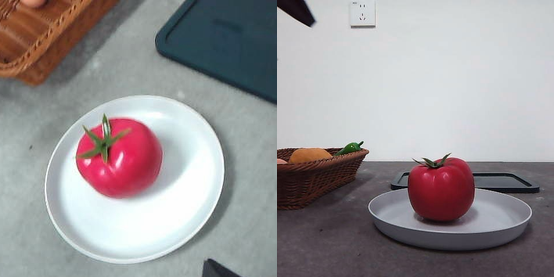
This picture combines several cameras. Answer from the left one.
- Does the plate located at (169, 212) measure wider than 80 millimetres across? Yes or no?
- Yes
- How far from the camera would you say the plate located at (169, 212) is? (Unit: millimetres)
- Approximately 345 millimetres
